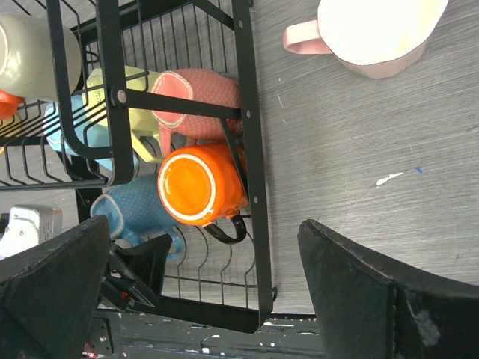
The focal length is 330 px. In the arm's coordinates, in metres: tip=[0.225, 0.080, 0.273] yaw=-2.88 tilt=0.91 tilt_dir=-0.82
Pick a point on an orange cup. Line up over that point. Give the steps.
Orange cup: pixel (200, 190)
Going straight down, the gripper lands at: (322, 179)
Error right in the picture ≈ -0.097 m
Error up in the picture ≈ -0.007 m
Picture right, in the arm's axes = (cos(yaw), sin(yaw)) = (cos(-2.88), sin(-2.88)) = (-0.966, -0.259)
Picture up, in the arm's axes = (-sin(yaw), cos(yaw)) = (0.259, -0.966)
Move = error right * picture right + error up * picture up = -0.097 * (-0.966, -0.259) + (-0.007) * (0.259, -0.966) = (0.092, 0.032) m
Target = tip + move = (0.225, 0.080) + (0.092, 0.032) = (0.317, 0.112) m
Distance to move = sqrt(0.092^2 + 0.032^2) = 0.097 m
Lined up before the move (within 0.02 m)? 0.097 >= 0.02, so no
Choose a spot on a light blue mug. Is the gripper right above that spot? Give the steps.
Light blue mug: pixel (130, 206)
Going straight down, the gripper lands at: (322, 179)
Error right in the picture ≈ -0.182 m
Error up in the picture ≈ -0.029 m
Picture right, in the arm's axes = (cos(yaw), sin(yaw)) = (cos(-2.88), sin(-2.88)) = (-0.966, -0.259)
Picture up, in the arm's axes = (-sin(yaw), cos(yaw)) = (0.259, -0.966)
Move = error right * picture right + error up * picture up = -0.182 * (-0.966, -0.259) + (-0.029) * (0.259, -0.966) = (0.168, 0.075) m
Target = tip + move = (0.225, 0.080) + (0.168, 0.075) = (0.393, 0.155) m
Distance to move = sqrt(0.168^2 + 0.075^2) = 0.184 m
Lined up (within 0.02 m)? 0.184 >= 0.02, so no
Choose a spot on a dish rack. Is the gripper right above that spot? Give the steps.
Dish rack: pixel (154, 35)
Going straight down, the gripper lands at: (322, 179)
Error right in the picture ≈ -0.237 m
Error up in the picture ≈ 0.198 m
Picture right, in the arm's axes = (cos(yaw), sin(yaw)) = (cos(-2.88), sin(-2.88)) = (-0.966, -0.259)
Picture up, in the arm's axes = (-sin(yaw), cos(yaw)) = (0.259, -0.966)
Move = error right * picture right + error up * picture up = -0.237 * (-0.966, -0.259) + 0.198 * (0.259, -0.966) = (0.280, -0.130) m
Target = tip + move = (0.225, 0.080) + (0.280, -0.130) = (0.505, -0.050) m
Distance to move = sqrt(0.280^2 + (-0.130)^2) = 0.309 m
Lined up (within 0.02 m)? 0.309 >= 0.02, so no
